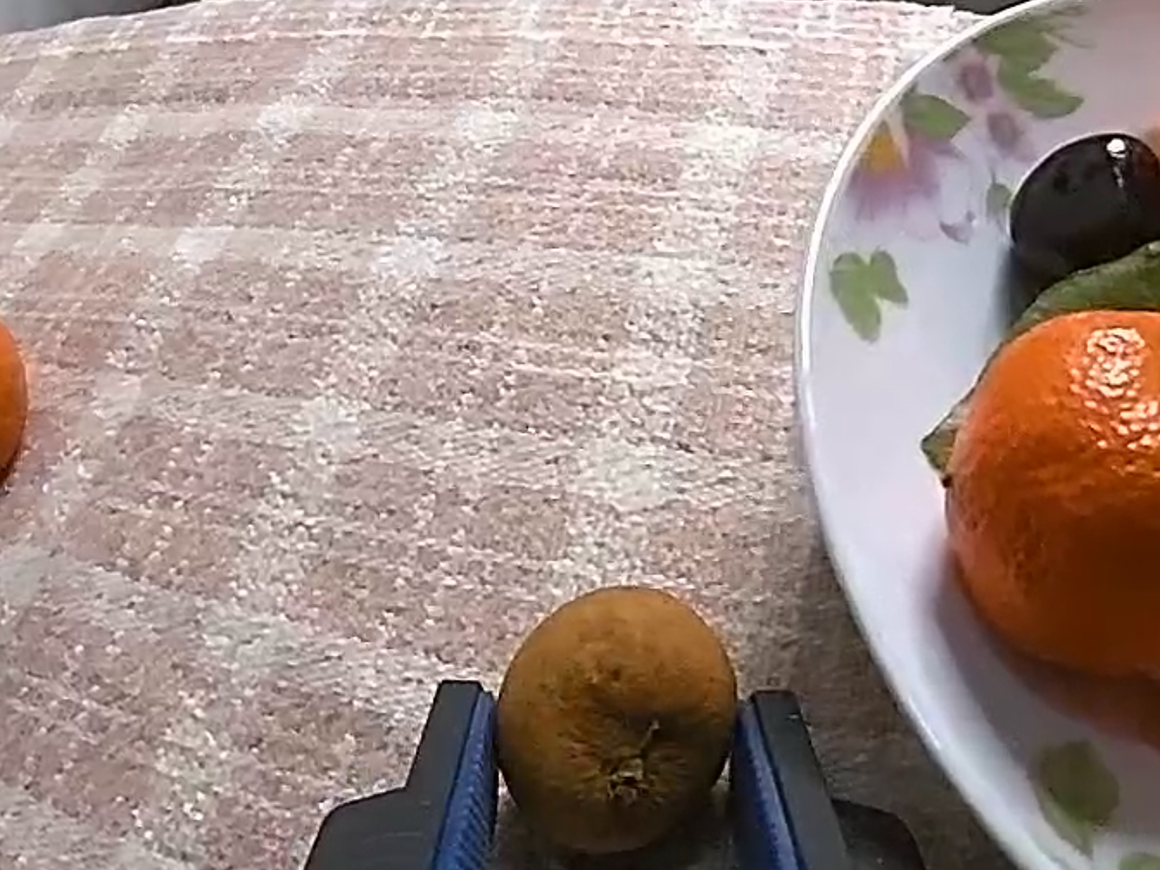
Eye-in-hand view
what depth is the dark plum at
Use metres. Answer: 0.130
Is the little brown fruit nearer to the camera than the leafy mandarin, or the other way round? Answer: leafy mandarin
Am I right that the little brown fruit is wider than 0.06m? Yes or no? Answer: no
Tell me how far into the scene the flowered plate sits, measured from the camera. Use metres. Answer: 0.138
